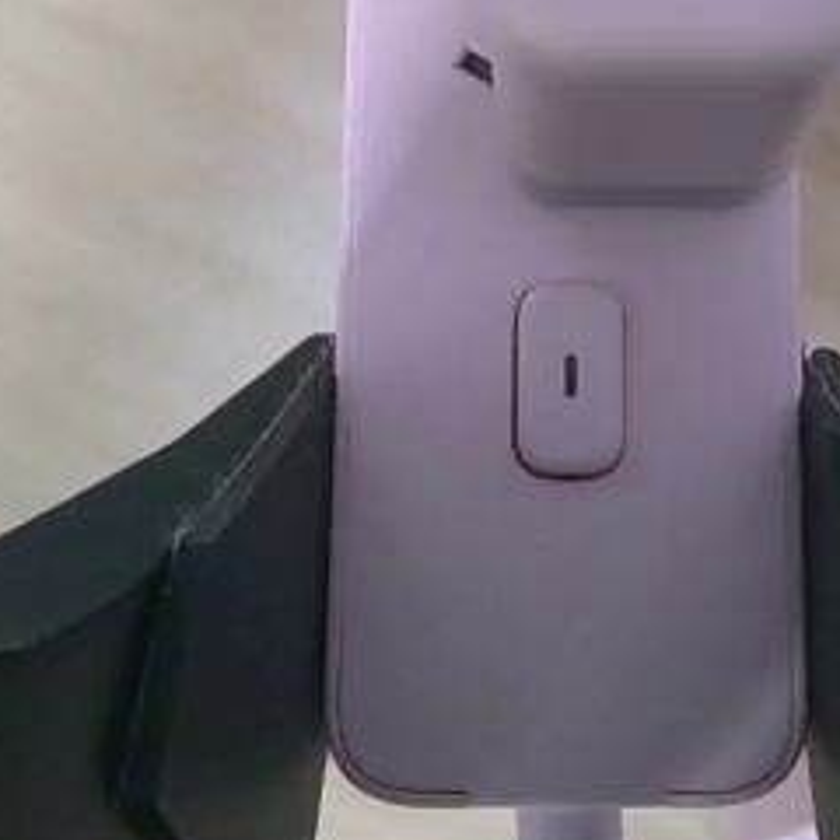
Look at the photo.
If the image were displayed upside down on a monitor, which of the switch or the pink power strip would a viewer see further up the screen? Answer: The pink power strip
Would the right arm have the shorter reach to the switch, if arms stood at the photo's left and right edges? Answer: Yes
